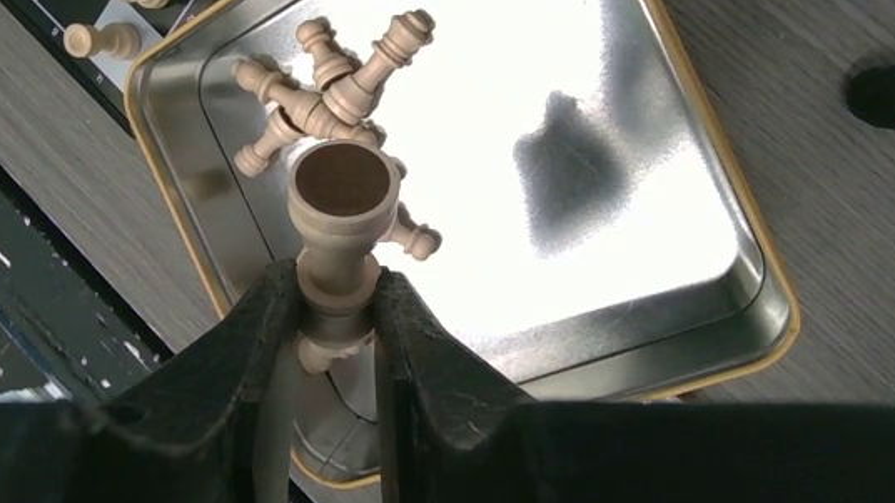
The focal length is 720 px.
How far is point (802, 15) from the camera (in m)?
0.24
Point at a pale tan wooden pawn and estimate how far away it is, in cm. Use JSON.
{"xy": [112, 39], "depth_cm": 30.5}
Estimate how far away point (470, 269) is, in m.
0.30
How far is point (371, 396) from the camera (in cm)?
31.9
